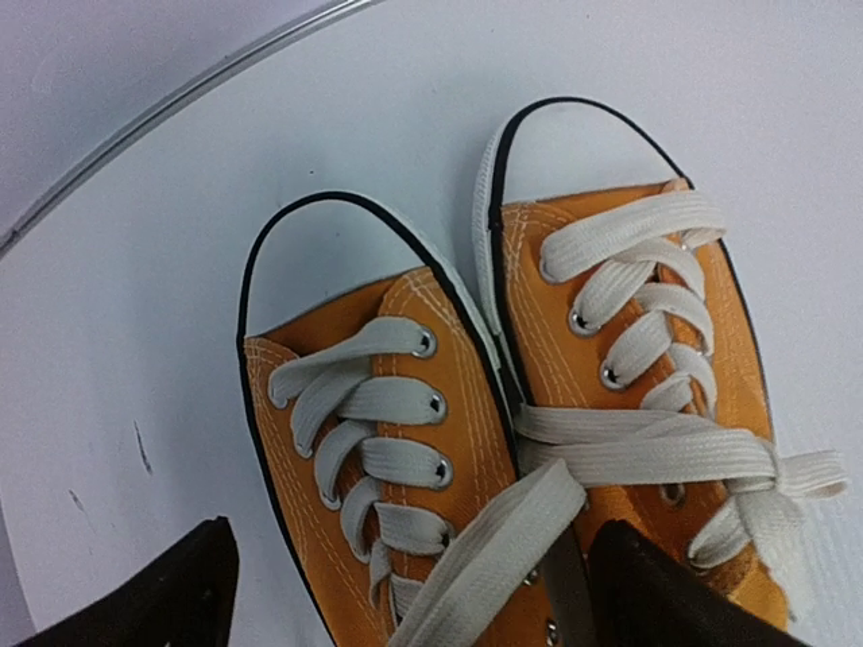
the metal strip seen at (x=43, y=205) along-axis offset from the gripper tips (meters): 0.221
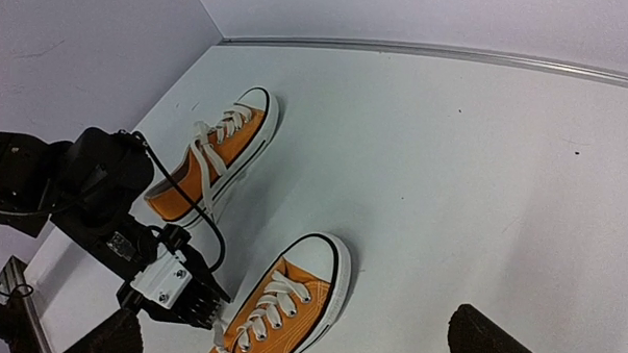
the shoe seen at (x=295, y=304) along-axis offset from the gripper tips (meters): 0.140
